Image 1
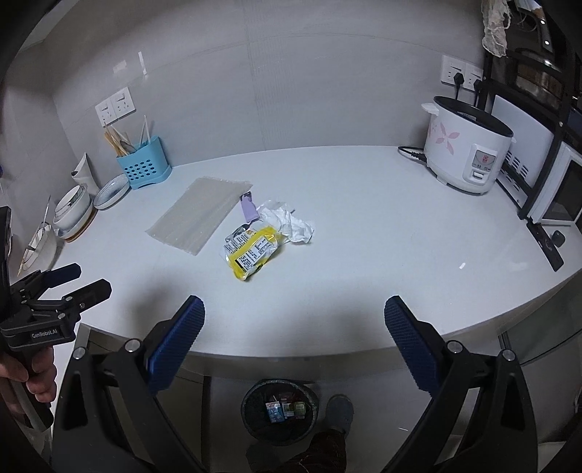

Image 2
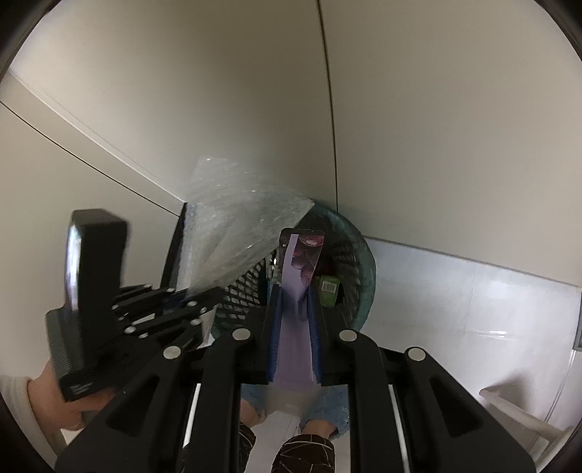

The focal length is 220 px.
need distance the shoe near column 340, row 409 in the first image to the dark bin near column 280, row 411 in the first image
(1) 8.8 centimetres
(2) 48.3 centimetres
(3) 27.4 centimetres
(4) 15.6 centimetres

(3) 27.4 centimetres

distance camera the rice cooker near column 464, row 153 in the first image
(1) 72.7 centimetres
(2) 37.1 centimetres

(2) 37.1 centimetres

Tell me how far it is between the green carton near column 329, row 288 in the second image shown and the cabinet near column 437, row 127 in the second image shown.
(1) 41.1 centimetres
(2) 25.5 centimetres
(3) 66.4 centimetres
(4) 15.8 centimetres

(1) 41.1 centimetres

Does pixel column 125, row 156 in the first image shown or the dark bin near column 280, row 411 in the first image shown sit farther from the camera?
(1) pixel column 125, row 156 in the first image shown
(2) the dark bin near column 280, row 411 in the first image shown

(2) the dark bin near column 280, row 411 in the first image shown

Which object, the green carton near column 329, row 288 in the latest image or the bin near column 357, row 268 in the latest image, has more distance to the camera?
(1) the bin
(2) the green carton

(2) the green carton

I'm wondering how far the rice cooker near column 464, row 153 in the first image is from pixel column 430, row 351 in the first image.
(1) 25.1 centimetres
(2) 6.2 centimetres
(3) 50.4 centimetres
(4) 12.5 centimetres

(3) 50.4 centimetres

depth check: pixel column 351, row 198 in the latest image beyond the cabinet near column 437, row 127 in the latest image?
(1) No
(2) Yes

(2) Yes

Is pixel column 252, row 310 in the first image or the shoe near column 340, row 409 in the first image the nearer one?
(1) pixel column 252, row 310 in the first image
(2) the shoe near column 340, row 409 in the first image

(1) pixel column 252, row 310 in the first image

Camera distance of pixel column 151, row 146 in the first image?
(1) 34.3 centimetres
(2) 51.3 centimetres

(2) 51.3 centimetres

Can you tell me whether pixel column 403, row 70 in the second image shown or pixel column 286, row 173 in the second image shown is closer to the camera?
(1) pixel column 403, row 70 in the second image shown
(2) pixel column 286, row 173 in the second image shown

(1) pixel column 403, row 70 in the second image shown

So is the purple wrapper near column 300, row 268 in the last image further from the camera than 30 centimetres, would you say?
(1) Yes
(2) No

(2) No

